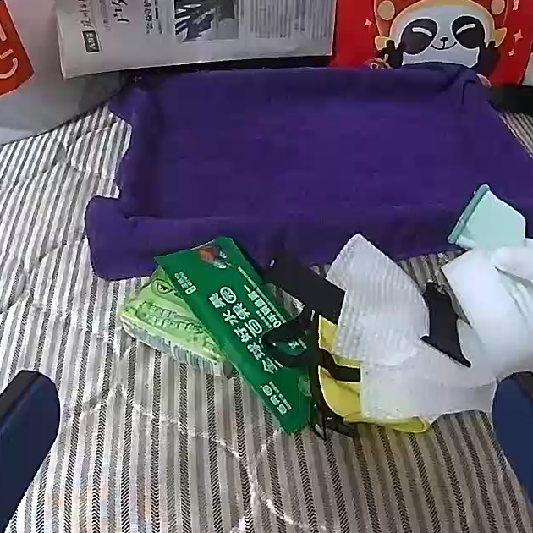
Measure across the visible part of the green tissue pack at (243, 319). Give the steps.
Physical span ≈ 12.0 cm
Opposite edges: (193, 248), (310, 415)
Apparent span = √((310 − 193)² + (415 − 248)²) = 204 px
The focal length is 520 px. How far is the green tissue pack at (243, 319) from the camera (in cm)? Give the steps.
Distance = focal length × physical span ÷ apparent span = 520 × 12.0 ÷ 204 = 30.6 cm
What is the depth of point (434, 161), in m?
0.45
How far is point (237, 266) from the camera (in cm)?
31.7
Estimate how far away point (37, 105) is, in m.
0.44
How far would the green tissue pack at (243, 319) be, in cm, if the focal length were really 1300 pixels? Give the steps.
Distance = focal length × physical span ÷ apparent span = 1300 × 12.0 ÷ 204 = 76.5 cm
